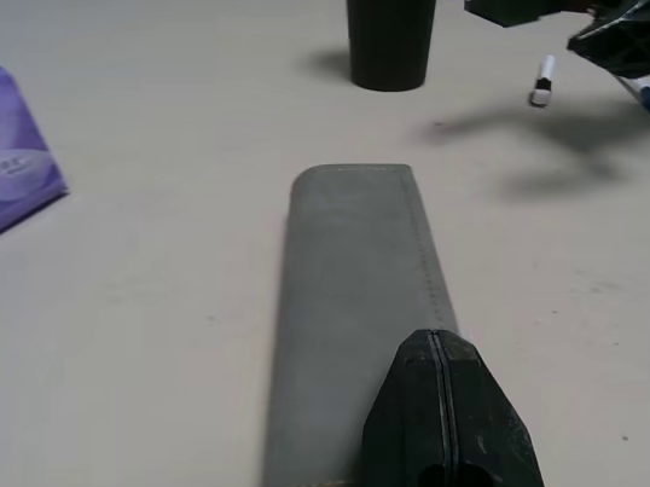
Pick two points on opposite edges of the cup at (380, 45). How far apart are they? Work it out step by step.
Real size ≈ 5.8 cm
Opposite edges: (349, 45), (429, 45)
Apparent size = 429 − 349 = 80 px
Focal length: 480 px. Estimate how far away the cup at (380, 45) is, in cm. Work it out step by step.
Distance from the camera = focal length × real size / apparent size = 480 × 5.8 / 80 = 34.8 cm
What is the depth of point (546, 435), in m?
0.143
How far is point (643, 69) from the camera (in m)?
0.210
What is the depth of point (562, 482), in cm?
13.2
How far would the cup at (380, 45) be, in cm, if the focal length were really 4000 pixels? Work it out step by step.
Distance from the camera = focal length × real size / apparent size = 4000 × 5.8 / 80 = 290.0 cm
